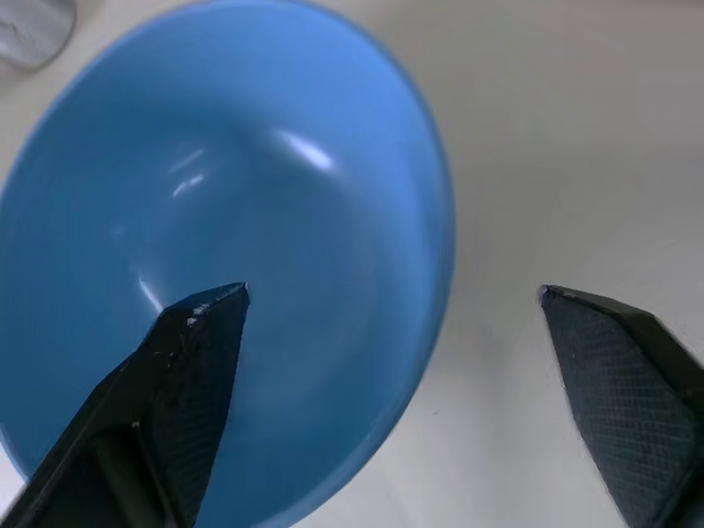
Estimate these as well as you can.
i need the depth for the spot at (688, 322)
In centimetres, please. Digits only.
9.8
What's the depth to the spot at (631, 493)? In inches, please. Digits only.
2.7
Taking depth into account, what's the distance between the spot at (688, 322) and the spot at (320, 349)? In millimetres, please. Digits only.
90
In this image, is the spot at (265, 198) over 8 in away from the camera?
No
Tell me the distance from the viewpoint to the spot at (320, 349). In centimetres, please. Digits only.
12.4
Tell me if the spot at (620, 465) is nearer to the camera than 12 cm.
Yes
